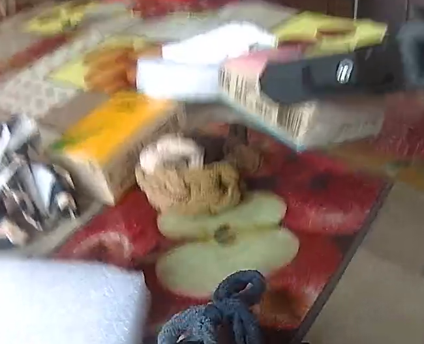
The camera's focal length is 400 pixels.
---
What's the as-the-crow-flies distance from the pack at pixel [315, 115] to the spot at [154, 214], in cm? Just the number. 9
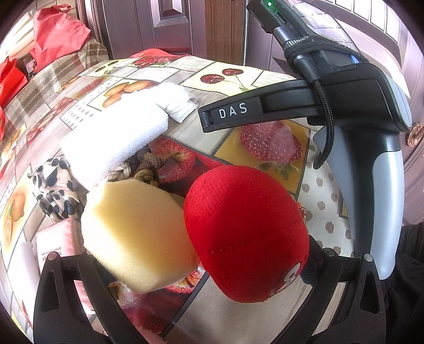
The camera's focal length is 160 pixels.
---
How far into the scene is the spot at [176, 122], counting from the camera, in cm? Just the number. 17
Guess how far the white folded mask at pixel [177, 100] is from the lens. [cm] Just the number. 15
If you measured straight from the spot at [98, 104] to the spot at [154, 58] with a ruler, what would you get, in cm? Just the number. 21
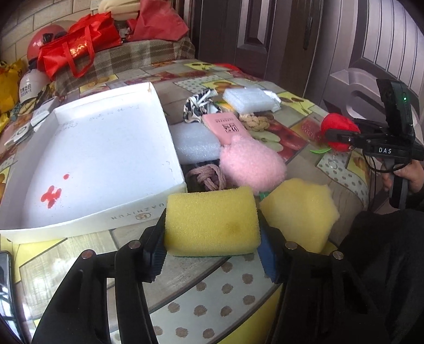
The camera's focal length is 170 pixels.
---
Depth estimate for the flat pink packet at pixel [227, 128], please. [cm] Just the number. 22
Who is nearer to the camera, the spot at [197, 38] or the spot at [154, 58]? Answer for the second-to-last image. spot at [154, 58]
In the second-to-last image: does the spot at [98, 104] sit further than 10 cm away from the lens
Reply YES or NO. YES
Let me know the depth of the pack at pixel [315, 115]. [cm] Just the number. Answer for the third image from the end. 15
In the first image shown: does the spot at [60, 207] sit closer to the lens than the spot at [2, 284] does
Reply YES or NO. NO
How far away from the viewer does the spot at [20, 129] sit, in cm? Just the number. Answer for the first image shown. 19
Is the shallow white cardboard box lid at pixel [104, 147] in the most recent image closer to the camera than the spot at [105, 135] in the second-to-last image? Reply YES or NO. NO
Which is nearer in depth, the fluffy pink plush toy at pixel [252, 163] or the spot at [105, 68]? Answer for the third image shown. fluffy pink plush toy at pixel [252, 163]
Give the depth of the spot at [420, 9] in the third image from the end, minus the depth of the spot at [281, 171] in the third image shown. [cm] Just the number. 38
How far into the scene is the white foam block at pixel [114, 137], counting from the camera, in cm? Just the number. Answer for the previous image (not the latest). 10
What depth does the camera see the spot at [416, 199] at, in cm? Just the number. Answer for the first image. 19
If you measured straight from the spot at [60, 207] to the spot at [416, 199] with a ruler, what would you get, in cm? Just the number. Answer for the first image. 18
